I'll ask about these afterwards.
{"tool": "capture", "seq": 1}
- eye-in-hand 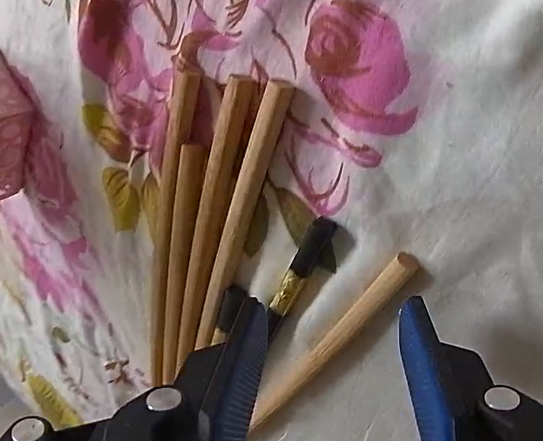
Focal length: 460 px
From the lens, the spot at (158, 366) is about 23.3 centimeters away.
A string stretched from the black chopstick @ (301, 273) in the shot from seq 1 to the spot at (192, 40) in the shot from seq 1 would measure 8.9 centimeters.
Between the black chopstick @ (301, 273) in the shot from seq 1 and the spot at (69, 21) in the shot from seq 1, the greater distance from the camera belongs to the spot at (69, 21) in the shot from seq 1.
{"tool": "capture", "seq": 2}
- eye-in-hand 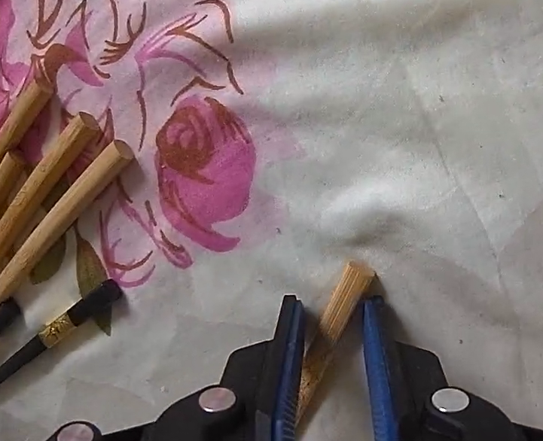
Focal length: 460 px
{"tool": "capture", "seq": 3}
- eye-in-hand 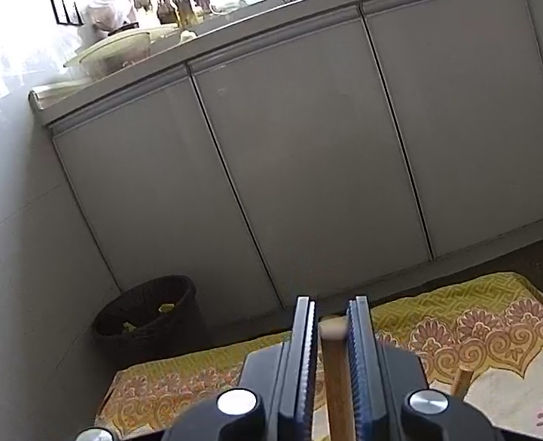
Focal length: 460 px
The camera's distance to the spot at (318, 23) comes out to 95.9 centimeters.
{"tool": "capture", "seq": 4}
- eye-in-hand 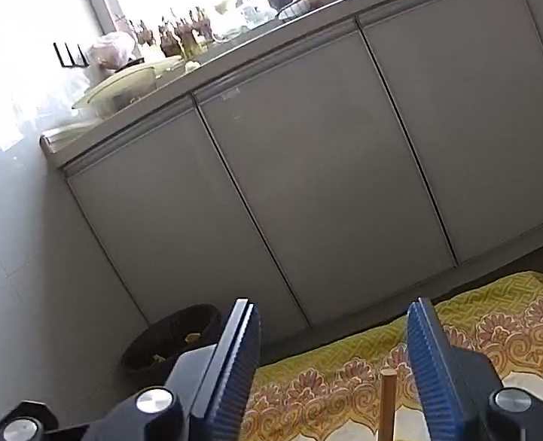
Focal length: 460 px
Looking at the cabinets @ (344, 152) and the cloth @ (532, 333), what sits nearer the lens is the cloth.
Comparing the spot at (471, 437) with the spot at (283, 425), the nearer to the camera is the spot at (471, 437).
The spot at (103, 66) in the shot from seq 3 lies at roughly 121.9 centimeters from the camera.
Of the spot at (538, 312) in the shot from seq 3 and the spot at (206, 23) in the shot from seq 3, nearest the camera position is the spot at (538, 312) in the shot from seq 3.
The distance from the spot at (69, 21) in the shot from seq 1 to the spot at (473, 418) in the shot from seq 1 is 21.9 centimeters.
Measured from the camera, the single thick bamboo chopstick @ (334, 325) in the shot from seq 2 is 12.6 centimeters away.
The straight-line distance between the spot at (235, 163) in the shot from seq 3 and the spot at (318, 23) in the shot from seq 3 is 37.2 centimeters.
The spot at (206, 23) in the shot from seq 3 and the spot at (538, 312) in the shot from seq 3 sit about 138.8 centimeters from each other.
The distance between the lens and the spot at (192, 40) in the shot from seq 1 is 15.2 centimeters.
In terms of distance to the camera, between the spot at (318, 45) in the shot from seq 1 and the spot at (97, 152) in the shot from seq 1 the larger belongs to the spot at (97, 152) in the shot from seq 1.
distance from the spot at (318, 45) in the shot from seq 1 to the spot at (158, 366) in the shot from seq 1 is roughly 18.2 centimeters
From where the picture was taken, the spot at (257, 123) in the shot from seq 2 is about 12.1 centimeters away.
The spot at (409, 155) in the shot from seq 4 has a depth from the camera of 103.1 centimeters.
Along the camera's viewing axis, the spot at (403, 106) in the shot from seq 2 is 11.0 centimeters out.
